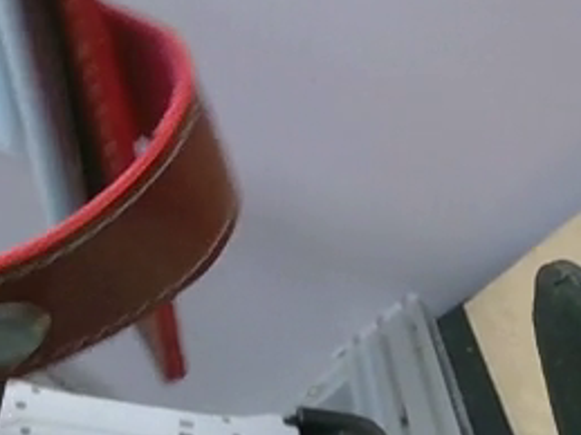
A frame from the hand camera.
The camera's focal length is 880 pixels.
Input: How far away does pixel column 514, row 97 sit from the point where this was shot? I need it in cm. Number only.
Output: 71.4
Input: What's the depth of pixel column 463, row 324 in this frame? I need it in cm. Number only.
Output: 74.9
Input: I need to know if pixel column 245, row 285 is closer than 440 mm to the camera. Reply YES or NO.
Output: NO
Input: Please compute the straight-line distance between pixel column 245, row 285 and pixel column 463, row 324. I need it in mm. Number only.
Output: 195
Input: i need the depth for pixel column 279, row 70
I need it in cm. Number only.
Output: 69.9
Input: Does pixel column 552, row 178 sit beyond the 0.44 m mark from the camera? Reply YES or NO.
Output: YES
